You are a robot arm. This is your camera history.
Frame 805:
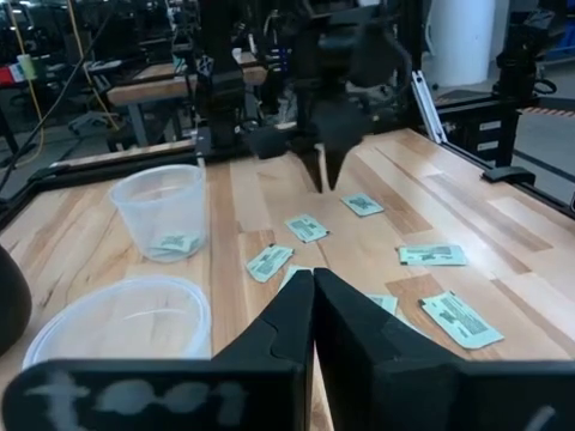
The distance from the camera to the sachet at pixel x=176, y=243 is 43.8 centimeters.
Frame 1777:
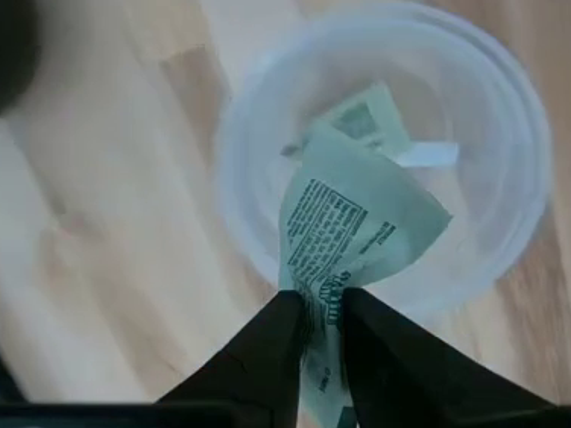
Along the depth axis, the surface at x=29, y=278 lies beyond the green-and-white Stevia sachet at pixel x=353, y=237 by 20.1 centimeters.
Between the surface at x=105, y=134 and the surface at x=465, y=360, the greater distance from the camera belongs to the surface at x=105, y=134.
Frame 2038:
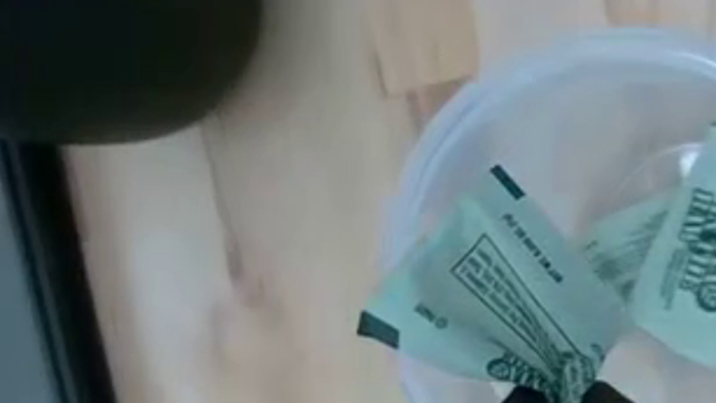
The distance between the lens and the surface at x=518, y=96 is 14.9 centimeters.
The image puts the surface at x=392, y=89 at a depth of 26.9 centimeters.
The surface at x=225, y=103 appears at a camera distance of 31.9 centimeters.
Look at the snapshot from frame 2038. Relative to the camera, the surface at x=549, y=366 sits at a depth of 10.1 centimeters.
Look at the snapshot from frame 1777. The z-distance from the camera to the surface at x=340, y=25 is 14.9 centimeters.
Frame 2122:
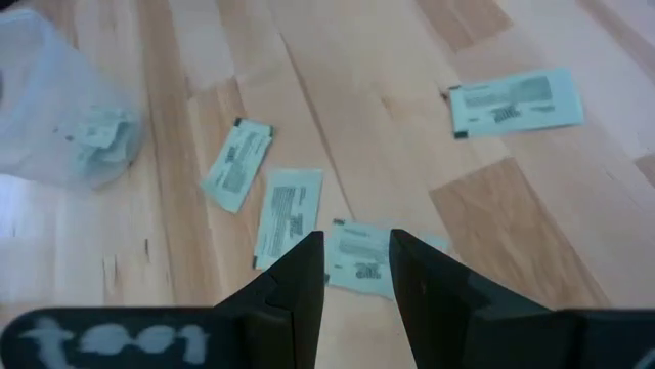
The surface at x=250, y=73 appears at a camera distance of 25.0 centimeters.
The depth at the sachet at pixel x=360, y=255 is 17.7 centimeters.
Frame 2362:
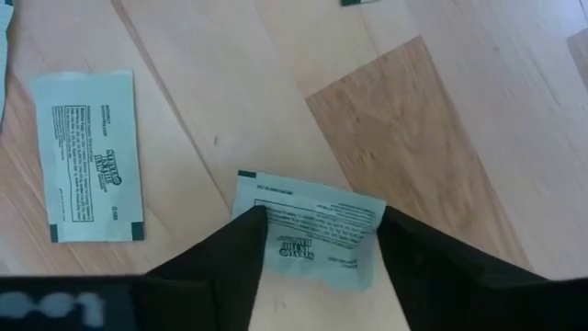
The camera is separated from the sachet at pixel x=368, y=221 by 10.4 centimeters.
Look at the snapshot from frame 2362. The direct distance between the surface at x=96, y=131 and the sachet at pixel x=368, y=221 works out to 10.4 centimeters.
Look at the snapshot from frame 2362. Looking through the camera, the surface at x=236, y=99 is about 10.7 centimeters away.
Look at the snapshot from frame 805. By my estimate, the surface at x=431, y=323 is 31.7 centimeters from the camera.
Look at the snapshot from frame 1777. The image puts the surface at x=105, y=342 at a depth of 31.8 centimeters.
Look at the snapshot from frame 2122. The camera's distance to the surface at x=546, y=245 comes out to 15.4 centimeters.
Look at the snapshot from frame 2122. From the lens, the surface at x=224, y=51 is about 26.7 centimeters away.
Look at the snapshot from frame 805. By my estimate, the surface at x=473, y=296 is 34.0 centimeters from the camera.
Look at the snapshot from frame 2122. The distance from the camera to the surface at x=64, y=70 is 19.3 centimeters.
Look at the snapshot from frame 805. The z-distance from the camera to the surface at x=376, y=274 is 38.2 centimeters.
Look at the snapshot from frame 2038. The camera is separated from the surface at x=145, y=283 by 36.1 centimeters.
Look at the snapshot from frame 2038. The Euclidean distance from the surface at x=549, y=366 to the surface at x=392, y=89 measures 18.0 centimeters.
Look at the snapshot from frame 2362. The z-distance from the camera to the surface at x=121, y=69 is 10.6 centimeters.
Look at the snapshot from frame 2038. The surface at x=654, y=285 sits 20.3 centimeters from the camera.
